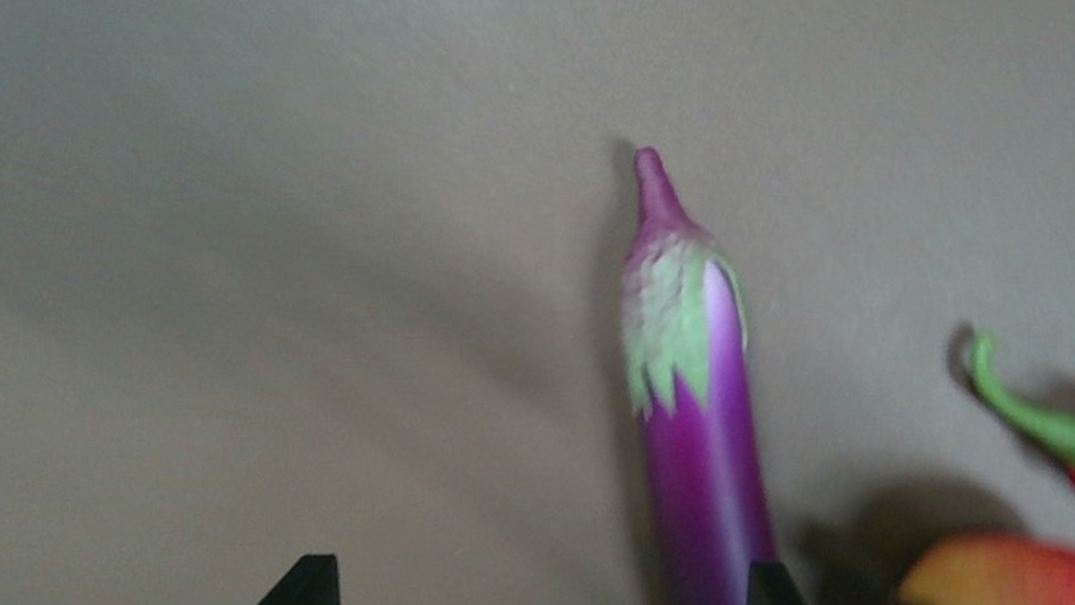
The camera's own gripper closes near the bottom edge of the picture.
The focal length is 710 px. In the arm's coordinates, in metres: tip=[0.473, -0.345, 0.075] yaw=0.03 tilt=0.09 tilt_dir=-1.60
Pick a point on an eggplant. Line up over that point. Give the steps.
Eggplant: pixel (702, 438)
Where the gripper would land: (560, 468)
Error right in the picture: about 0.045 m
Error up in the picture: about 0.023 m
Picture right, in the arm's axes = (cos(yaw), sin(yaw)) = (cos(0.03), sin(0.03)) = (1.000, 0.030)
Picture up, in the arm's axes = (-sin(yaw), cos(yaw)) = (-0.030, 1.000)
Move = error right * picture right + error up * picture up = 0.045 * (1.000, 0.030) + 0.023 * (-0.030, 1.000) = (0.044, 0.024) m
New position = tip + move = (0.473, -0.345) + (0.044, 0.024) = (0.517, -0.321) m
Distance to move = sqrt(0.044^2 + 0.024^2) = 0.050 m
Lined up before moving (within 0.02 m)? 0.050 >= 0.02, so no
